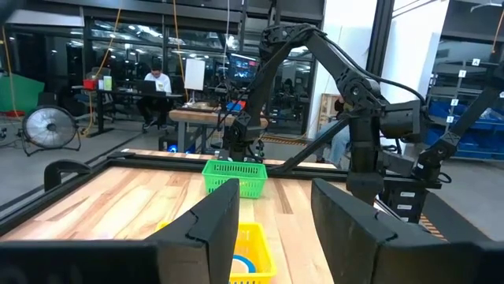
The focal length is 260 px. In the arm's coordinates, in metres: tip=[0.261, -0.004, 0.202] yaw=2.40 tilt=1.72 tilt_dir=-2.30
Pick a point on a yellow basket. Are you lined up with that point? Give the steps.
Yellow basket: at (250, 247)
Where the gripper would land if lowered vertically: below the image
Offset right in the image ≈ 0.000 m
Offset up in the image ≈ 0.248 m
Image right, in the arm's axes = (cos(yaw), sin(yaw)) = (cos(2.40), sin(2.40)) = (-0.737, 0.675)
Image up, in the arm's axes = (-sin(yaw), cos(yaw)) = (-0.675, -0.737)
Move = offset right × image right + offset up × image up = 0.000 × (-0.737, 0.675) + 0.248 × (-0.675, -0.737) = (-0.167, -0.183) m
New position = tip + move = (0.261, -0.004) + (-0.167, -0.183) = (0.094, -0.187) m
Length of the move = √((-0.167)² + (-0.183)²) = 0.248 m
Lined up (within 0.02 m)? 0.248 ≥ 0.02, so no
